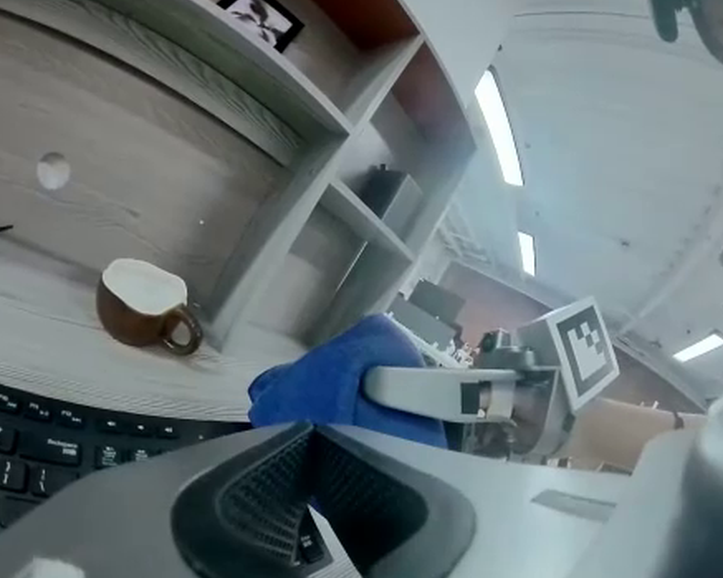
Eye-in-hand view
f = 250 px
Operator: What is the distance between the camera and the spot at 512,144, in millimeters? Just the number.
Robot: 1821
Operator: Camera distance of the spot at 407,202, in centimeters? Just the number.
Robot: 47.3
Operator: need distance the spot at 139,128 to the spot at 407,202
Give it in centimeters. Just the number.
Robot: 45.3
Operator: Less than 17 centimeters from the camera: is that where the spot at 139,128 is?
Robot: no
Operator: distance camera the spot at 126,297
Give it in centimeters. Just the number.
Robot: 17.0
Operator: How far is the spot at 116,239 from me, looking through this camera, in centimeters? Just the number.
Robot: 24.7
